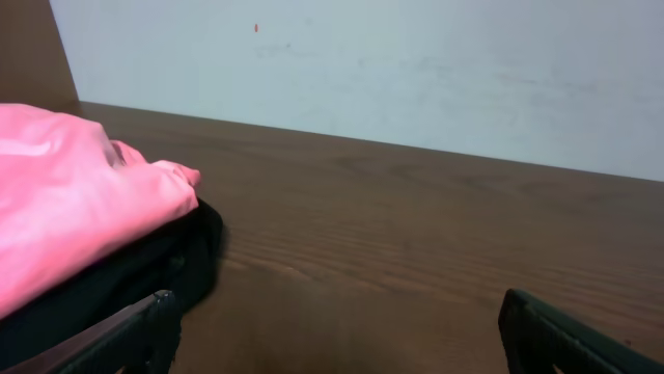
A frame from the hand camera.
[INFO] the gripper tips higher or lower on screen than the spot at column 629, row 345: higher
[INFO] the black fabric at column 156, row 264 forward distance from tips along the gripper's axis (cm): 13
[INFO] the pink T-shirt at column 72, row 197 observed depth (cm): 21
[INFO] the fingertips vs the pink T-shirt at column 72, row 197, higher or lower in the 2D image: lower
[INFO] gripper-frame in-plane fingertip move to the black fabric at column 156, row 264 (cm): 13 to the left, 9 down
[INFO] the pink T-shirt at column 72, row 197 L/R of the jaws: left
